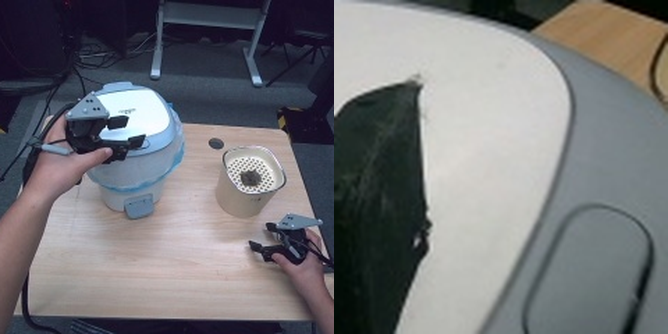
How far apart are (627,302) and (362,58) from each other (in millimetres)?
112

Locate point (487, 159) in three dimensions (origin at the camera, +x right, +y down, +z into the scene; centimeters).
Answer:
(-0.3, -0.2, 16.0)

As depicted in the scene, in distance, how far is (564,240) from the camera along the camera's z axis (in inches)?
5.60

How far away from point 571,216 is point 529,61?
6.1cm

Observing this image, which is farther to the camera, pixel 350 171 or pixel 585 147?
pixel 585 147

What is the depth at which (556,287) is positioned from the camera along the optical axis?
0.13 meters

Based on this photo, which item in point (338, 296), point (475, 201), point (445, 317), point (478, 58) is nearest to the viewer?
point (338, 296)

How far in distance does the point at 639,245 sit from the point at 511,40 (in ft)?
0.28

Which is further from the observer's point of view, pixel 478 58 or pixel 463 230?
pixel 478 58

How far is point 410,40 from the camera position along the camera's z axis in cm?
20.3

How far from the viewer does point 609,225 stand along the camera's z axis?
0.477ft

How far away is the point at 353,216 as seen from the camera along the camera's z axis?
7.9cm

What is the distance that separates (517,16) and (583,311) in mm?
1621

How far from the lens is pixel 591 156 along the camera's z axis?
0.16m

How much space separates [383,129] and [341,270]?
2.3cm

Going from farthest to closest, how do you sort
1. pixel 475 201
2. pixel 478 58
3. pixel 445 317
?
pixel 478 58 → pixel 475 201 → pixel 445 317

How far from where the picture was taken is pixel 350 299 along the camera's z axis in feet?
0.27

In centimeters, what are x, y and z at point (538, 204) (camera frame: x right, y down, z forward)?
(0.9, 0.9, 15.0)

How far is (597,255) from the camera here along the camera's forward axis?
0.457 ft

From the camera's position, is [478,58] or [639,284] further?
[478,58]

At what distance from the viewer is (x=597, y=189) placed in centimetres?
15.3

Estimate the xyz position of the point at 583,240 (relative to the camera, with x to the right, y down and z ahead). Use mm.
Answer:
(18, 16, 142)

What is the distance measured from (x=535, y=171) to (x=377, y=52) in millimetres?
72
